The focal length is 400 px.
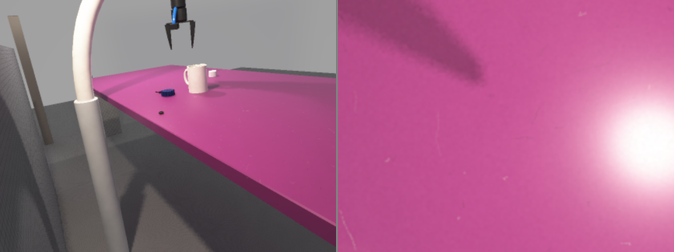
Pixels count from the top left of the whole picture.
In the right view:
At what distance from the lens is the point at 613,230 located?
9.71 inches

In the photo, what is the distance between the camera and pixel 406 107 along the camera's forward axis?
243 mm

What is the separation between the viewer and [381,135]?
9.70 inches

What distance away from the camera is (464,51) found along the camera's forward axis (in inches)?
9.26
